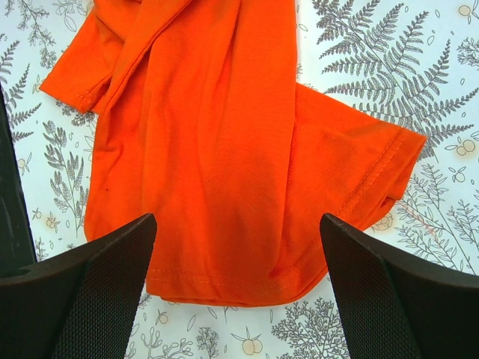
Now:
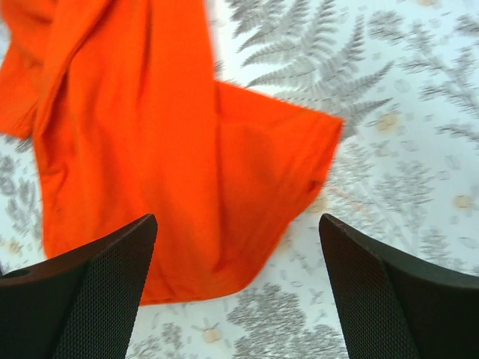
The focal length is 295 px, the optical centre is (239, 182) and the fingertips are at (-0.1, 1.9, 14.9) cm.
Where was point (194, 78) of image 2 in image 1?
[278, 76]
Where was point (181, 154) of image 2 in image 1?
[252, 149]
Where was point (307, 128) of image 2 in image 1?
[387, 141]
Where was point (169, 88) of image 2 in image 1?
[251, 81]
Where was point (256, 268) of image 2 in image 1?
[311, 281]
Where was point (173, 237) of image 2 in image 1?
[228, 234]
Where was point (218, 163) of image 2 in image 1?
[289, 164]
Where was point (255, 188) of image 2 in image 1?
[324, 196]
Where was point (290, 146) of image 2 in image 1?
[367, 157]
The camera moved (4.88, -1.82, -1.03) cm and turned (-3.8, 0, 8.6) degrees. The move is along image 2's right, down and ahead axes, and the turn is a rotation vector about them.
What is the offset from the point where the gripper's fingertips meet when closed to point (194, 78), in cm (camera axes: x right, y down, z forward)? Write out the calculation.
Match in image 1: (278, 76)
Lens distortion: small
Corrected for the turn = (278, 76) rotated by (3.8, 0, -8.6) degrees = (261, 49)
Shift in x = 261 − 194 = 67 px
Pixels from centre = 261 − 239 = 22 px
Depth = (focal length × move right − pixels from centre × move ahead) / shift = (295 × 4.88 − 22 × (-1.03)) / 67 = (1439.6 − (-22.66)) / 67 = 1462.26 / 67 = 21.8 cm
Right of the camera = (x − centre x) × depth / focal length = (194 − 239) × 21.8 / 295 = -3.3 cm
Down from the camera = (y − centre y) × depth / focal length = (78 − 182) × 21.8 / 295 = -7.7 cm
From the fingertips = (right, down, depth) − fingertips = (-3.3, -7.7, 21.8) − (-0.1, 1.9, 14.9) = (-3.2, -9.6, 6.9) cm
If I closed now, would that point be between the fingertips? no
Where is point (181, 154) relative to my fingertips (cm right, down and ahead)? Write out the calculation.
Match in image 1: (252, 149)
Lens distortion: small
Corrected for the turn = (252, 149) rotated by (3.8, 0, -8.6) degrees = (246, 127)
Shift in x = 246 − 181 = 65 px
Pixels from centre = 246 − 239 = 7 px
Depth = (focal length × move right − pixels from centre × move ahead) / shift = (295 × 4.88 − 7 × (-1.03)) / 65 = (1439.6 − (-7.21)) / 65 = 1446.81 / 65 = 22.3 cm
Right of the camera = (x − centre x) × depth / focal length = (181 − 239) × 22.3 / 295 = -4.4 cm
Down from the camera = (y − centre y) × depth / focal length = (154 − 182) × 22.3 / 295 = -2.1 cm
From the fingertips = (right, down, depth) − fingertips = (-4.4, -2.1, 22.3) − (-0.1, 1.9, 14.9) = (-4.3, -4.0, 7.4) cm
If I closed now, would that point be between the fingertips? no
